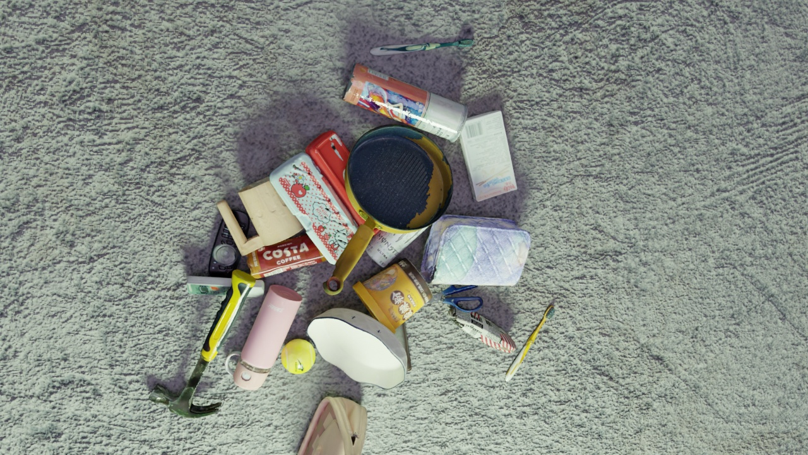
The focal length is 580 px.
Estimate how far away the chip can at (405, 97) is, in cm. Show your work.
Edge pixels: (350, 81), (463, 125)
Real size across the view ≈ 21.5 cm
Size in the image = √((463 − 350)² + (125 − 81)²) = 121 px
Depth = focal length × real size ÷ size in the image = 580 × 21.5 ÷ 121 = 103.1 cm
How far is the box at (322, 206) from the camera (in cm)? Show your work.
Edge pixels: (281, 164), (343, 250)
Real size across the view ≈ 18.7 cm
Size in the image = √((343 − 281)² + (250 − 164)²) = 106 px
Depth = focal length × real size ÷ size in the image = 580 × 18.7 ÷ 106 = 102.3 cm
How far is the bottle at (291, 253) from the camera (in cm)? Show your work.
Edge pixels: (249, 271), (318, 250)
Real size across the view ≈ 13.3 cm
Size in the image = √((318 − 249)² + (271 − 250)²) = 72 px
Depth = focal length × real size ÷ size in the image = 580 × 13.3 ÷ 72 = 107.1 cm
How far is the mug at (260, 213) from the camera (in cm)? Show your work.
Edge pixels: (229, 231), (284, 202)
Real size across the view ≈ 10.9 cm
Size in the image = √((284 − 229)² + (231 − 202)²) = 62 px
Depth = focal length × real size ÷ size in the image = 580 × 10.9 ÷ 62 = 102.0 cm
